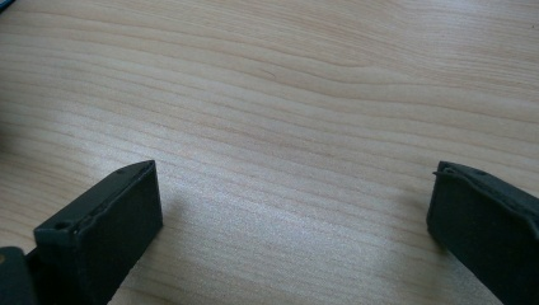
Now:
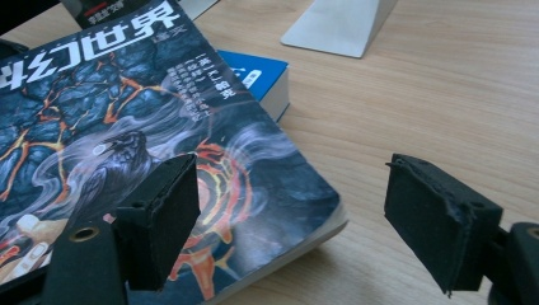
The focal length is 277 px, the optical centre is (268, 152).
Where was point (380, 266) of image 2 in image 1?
[99, 160]
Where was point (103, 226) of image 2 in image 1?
on the gripper
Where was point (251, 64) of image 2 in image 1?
out of view
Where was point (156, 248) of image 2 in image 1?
on the gripper
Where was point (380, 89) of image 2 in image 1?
out of view
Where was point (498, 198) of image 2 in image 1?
[256, 68]
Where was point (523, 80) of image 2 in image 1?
out of view
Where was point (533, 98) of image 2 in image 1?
out of view
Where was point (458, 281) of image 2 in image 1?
on the gripper
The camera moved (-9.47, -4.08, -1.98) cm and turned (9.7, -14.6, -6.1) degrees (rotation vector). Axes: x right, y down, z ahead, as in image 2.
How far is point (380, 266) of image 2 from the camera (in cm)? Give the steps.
Match in image 1: (99, 160)
Lens distortion: small
Without the rotation = (99, 160) rotated by (-9.7, 14.6, 6.1) degrees = (181, 191)
Shift in x = 181 - 380 = -199 px
Pixels from centre = 181 - 268 = -87 px
Depth = (focal length * move right - pixels from centre * move ahead) / shift = (277 * (-9.47) - (-87) * (-1.98)) / (-199) = (-2623.19 - 172.26) / (-199) = -2795.45 / (-199) = 14.0 cm
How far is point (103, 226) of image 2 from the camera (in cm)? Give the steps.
Match in image 1: it moves with the camera, so can't triangulate
Estimated depth ~ 5.4 cm
